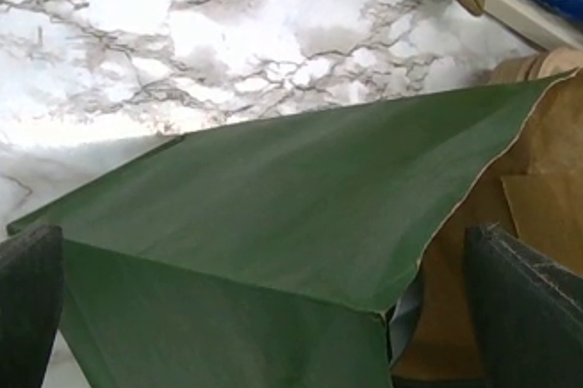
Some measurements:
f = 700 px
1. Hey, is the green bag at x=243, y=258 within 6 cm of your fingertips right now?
yes
